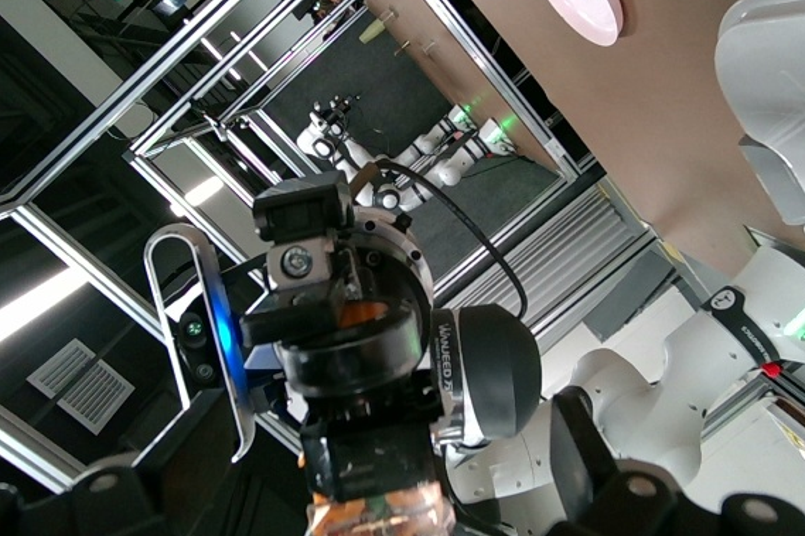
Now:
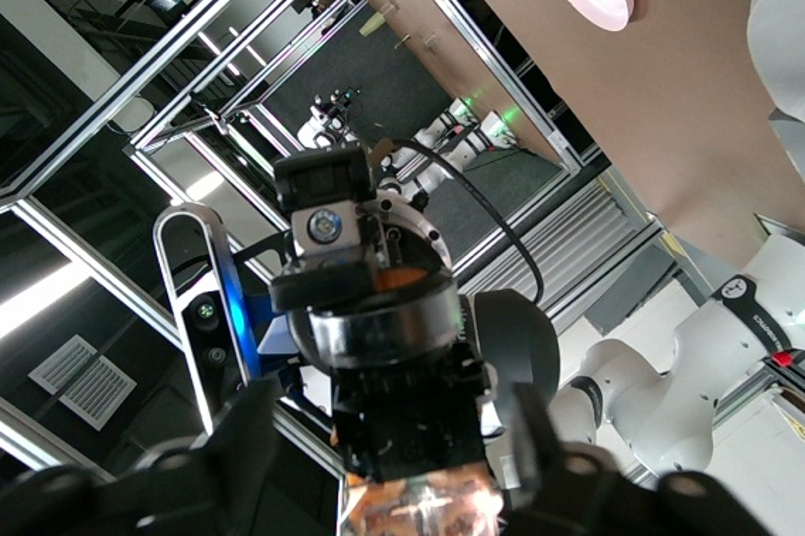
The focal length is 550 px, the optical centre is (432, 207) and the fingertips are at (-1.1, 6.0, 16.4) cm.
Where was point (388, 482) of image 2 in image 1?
[349, 502]
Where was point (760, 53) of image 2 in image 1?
[728, 83]
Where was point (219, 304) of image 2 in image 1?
[207, 322]
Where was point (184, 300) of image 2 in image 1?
[172, 317]
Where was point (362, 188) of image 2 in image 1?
[335, 223]
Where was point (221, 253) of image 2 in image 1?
[209, 272]
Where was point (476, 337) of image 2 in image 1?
[459, 352]
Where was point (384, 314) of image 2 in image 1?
[345, 349]
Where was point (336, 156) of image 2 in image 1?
[310, 193]
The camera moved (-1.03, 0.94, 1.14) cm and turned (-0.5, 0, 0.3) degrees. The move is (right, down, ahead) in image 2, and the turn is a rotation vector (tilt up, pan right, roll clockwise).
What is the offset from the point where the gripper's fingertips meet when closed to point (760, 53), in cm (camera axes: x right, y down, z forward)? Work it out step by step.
Same point in image 1: (728, 83)
Lens distortion: small
With the camera's turn undone = (728, 83) rotated by (0.5, 0, -0.3) degrees = (728, 76)
Parallax in x = 728 - 760 = -32 px
Pixels from centre = 728 - 432 = 296 px
Depth = (focal length * move right - pixels from centre * move ahead) / parallax = (550 * (-1.03) - 296 * 1.14) / (-32) = (-566.5 - 337.44) / (-32) = -903.94 / (-32) = 28.2 cm
Right of the camera ≈ 17.1 cm
Down from the camera ≈ -8.0 cm
From the fingertips = (right, down, depth) - fingertips = (17.1, -8.0, 28.2) - (-1.1, 6.0, 16.4) = (18.2, -14.0, 11.8) cm
Between the fingers? no
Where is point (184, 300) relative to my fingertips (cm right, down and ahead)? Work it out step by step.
Same point in image 1: (172, 317)
Lens distortion: small
With the camera's turn undone = (172, 317) rotated by (0.5, 0, -0.3) degrees = (173, 313)
Parallax in y = 313 - 300 = 13 px
Pixels from centre = 313 - 207 = 106 px
Depth = (focal length * move down - pixels from centre * move ahead) / parallax = (550 * 0.94 - 106 * 1.14) / 13 = (517 - 120.84) / 13 = 396.16 / 13 = 30.5 cm
Right of the camera ≈ -13.9 cm
Down from the camera ≈ 5.2 cm
From the fingertips = (right, down, depth) - fingertips = (-13.9, 5.2, 30.5) - (-1.1, 6.0, 16.4) = (-12.8, -0.8, 14.1) cm
Between the fingers? no
